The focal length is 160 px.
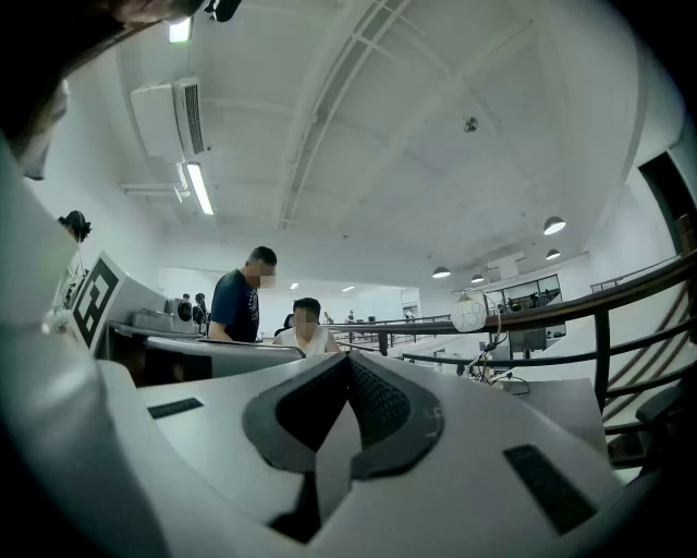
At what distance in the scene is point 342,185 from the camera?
9.513ft

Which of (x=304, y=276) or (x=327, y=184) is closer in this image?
(x=327, y=184)

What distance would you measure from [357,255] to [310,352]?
136.89 inches

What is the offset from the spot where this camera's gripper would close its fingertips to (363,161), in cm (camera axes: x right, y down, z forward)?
(23.2, -193.5, 232.2)

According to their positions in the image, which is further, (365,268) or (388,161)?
(365,268)

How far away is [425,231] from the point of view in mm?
4217

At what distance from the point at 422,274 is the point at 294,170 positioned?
178.72 inches

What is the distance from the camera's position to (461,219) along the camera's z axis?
366.6 centimetres

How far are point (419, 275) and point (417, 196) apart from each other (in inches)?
103.78

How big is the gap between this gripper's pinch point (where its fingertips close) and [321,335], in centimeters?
117.7

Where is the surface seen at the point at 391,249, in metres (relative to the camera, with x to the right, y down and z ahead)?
(1.214, -0.760, 4.678)

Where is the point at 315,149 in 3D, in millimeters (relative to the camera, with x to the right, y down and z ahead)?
(-507, -1851, 2075)

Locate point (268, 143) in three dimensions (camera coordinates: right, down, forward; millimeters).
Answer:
(-1181, -1921, 1887)

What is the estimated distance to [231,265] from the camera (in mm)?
3479

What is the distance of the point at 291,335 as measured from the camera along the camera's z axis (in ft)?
3.736

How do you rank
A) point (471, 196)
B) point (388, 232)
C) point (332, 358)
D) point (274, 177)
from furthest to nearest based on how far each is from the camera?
point (388, 232), point (471, 196), point (274, 177), point (332, 358)

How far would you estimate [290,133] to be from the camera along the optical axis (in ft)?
5.819

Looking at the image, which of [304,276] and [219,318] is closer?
[219,318]

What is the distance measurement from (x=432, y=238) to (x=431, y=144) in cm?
281.1

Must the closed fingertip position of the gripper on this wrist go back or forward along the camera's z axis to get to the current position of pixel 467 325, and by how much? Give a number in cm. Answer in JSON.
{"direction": "forward", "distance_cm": 38.4}

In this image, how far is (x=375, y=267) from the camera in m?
4.576

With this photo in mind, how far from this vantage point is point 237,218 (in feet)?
10.921

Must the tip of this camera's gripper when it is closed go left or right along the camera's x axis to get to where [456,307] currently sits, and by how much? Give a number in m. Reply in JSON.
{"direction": "right", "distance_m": 0.393}

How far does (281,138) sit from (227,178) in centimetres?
128.9

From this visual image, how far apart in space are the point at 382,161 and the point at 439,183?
1.326m

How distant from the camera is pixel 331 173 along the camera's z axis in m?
2.625

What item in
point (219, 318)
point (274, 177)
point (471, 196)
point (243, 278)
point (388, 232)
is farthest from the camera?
point (388, 232)
